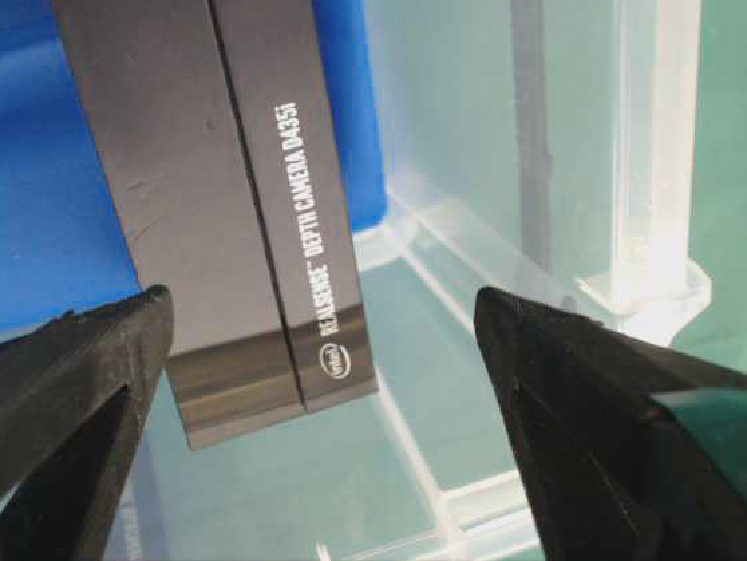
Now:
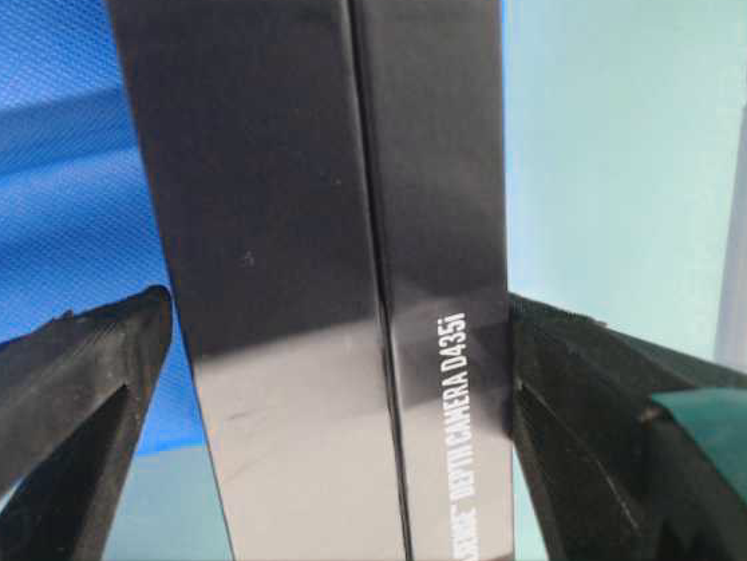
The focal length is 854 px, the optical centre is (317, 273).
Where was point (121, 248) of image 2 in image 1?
[57, 124]
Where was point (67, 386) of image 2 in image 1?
on the gripper
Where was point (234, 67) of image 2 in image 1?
out of view
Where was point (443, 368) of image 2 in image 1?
[286, 147]
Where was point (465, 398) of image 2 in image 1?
[306, 171]
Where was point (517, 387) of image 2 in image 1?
on the gripper
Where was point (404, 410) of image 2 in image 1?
[261, 181]
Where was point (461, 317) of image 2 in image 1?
[293, 106]
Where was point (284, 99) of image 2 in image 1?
out of view
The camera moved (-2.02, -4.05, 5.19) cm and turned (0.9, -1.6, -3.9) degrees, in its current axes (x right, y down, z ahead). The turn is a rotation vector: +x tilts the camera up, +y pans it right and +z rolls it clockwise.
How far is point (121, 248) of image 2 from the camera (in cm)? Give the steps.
In image 1: (57, 124)
Lens distortion: small
With the camera's turn undone = (57, 124) rotated by (-0.9, 1.6, 3.9) degrees = (94, 123)
Shift in y = 123 - 248 = -125 px
Pixels from centre = 123 - 273 = -150 px
Depth = (focal length × move down - pixels from centre × move ahead) / shift = (854 × (-4.05) - (-150) × 5.19) / (-125) = (-3458.7 - (-778.5)) / (-125) = -2680.2 / (-125) = 21.4 cm
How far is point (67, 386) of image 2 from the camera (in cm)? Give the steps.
In image 1: it moves with the camera, so can't triangulate
Depth ≈ 12.3 cm
